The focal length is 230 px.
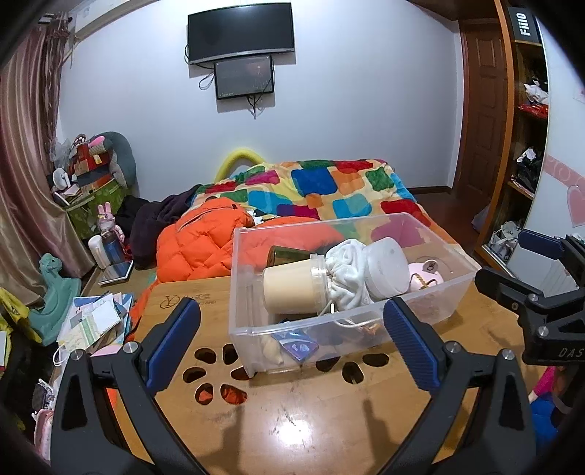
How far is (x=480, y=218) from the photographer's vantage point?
1.377m

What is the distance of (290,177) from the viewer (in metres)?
0.868

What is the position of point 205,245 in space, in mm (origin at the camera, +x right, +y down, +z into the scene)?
(-160, 18, 388)

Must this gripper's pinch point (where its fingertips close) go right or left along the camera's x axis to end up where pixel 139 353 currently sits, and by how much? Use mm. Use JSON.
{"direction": "left", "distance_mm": 56}

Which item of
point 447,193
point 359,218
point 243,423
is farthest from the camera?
point 447,193

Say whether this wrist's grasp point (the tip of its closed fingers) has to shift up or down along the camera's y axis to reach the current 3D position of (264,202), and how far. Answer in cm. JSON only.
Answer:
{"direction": "up", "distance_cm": 14.9}

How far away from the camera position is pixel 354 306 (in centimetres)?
20.3

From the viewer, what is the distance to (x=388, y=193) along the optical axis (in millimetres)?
739

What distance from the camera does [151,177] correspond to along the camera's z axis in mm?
1495

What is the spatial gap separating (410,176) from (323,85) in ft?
4.030

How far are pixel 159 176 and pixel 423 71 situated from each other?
246.3 centimetres

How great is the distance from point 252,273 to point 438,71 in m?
2.401

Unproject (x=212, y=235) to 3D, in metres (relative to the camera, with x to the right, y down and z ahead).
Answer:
(-0.152, 0.000, 0.403)

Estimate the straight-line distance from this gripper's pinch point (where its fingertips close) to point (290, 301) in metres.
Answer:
0.087

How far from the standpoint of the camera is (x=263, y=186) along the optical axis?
2.702 feet

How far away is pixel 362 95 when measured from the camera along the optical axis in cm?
146.8

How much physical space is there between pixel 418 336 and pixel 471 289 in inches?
11.67

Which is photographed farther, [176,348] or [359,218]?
[359,218]

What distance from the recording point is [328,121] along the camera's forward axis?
1.560 metres

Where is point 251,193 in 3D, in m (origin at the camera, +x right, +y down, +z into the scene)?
(-0.149, -0.152, 0.785)

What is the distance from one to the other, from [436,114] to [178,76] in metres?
2.259

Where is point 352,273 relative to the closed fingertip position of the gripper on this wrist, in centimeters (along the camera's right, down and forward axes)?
(5.6, 0.0, 7.4)

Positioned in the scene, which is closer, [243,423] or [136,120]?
[243,423]

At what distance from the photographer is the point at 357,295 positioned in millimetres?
201

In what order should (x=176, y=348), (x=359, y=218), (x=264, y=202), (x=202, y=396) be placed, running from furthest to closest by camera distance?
(x=264, y=202) → (x=359, y=218) → (x=202, y=396) → (x=176, y=348)

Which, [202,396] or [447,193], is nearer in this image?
[202,396]

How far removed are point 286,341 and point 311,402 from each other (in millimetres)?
71
